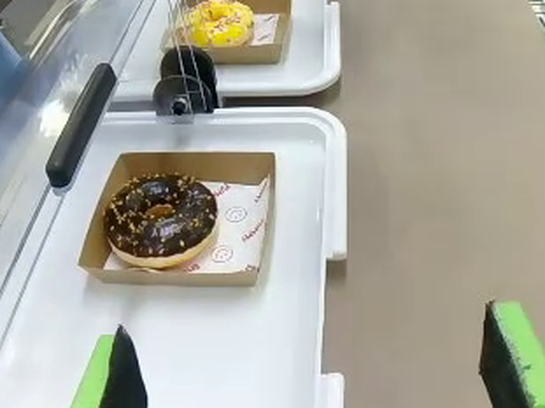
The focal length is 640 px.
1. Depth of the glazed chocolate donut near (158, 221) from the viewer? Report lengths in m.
0.498 m from the camera.
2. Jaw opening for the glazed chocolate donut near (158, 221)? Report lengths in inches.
3.6 in
